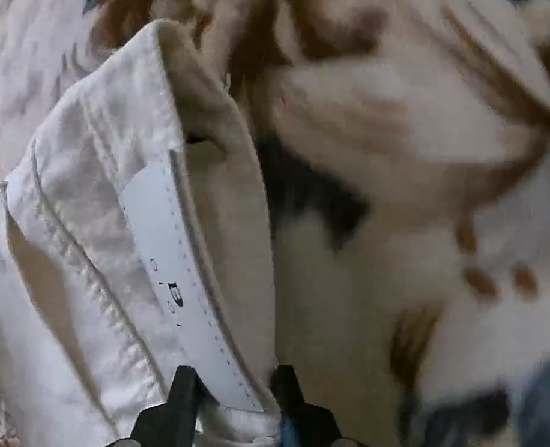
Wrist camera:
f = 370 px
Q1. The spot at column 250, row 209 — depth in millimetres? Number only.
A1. 104

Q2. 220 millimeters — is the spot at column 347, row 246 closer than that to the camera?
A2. Yes

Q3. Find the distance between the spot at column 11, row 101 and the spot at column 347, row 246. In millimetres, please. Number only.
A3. 256

